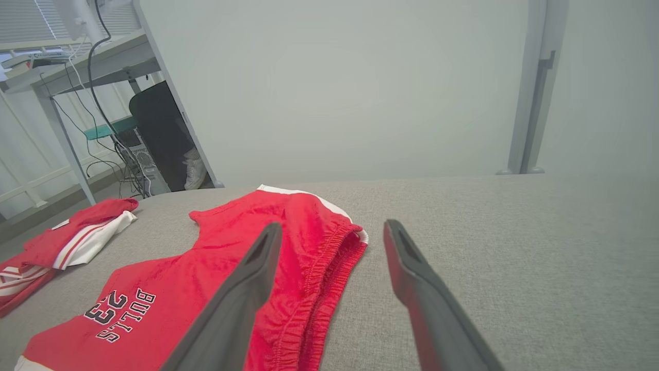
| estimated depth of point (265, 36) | 0.643 m |
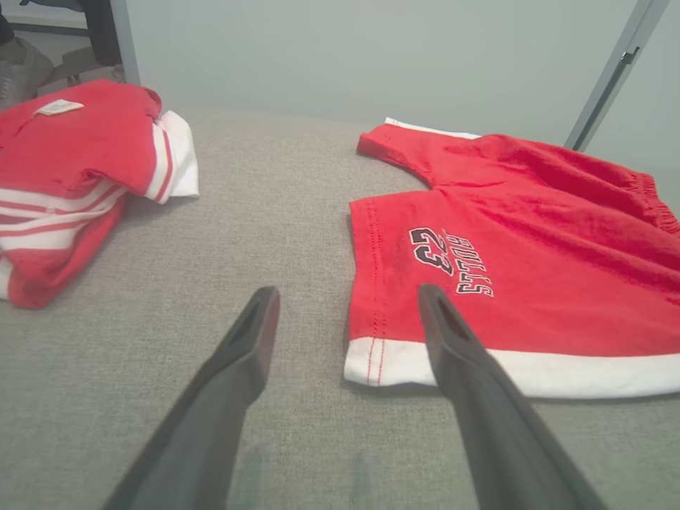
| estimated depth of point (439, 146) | 0.373 m |
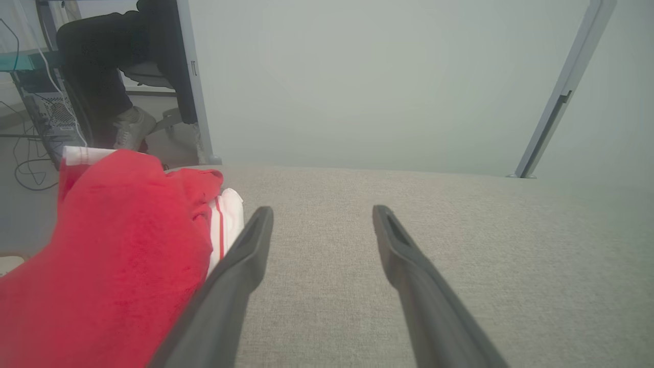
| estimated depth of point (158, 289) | 0.148 m |
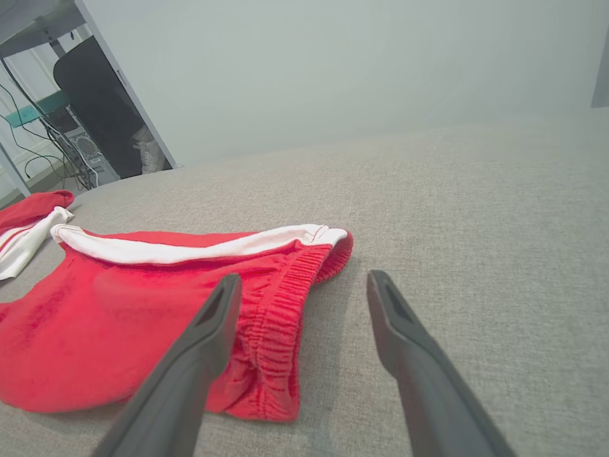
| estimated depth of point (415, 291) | 0.180 m |
